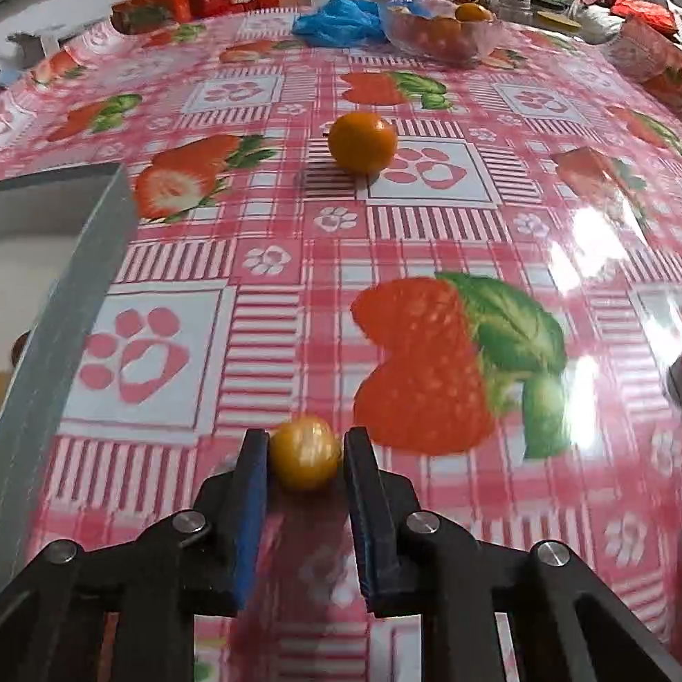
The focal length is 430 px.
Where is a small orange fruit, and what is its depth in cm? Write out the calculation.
Pixel: (304, 452)
Edges: (289, 421), (321, 486)
Size in the image = √((321 - 289)² + (486 - 421)²) = 72 px
Physical size ≈ 2.0 cm
Distance = focal length × physical size / size in the image = 430 × 2.0 / 72 = 11.9 cm
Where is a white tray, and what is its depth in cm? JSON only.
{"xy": [48, 371], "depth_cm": 12.8}
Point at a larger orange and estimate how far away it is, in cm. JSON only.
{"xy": [361, 142], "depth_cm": 19.6}
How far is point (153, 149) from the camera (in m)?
0.252
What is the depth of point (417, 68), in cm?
32.0
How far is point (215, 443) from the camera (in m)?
0.133
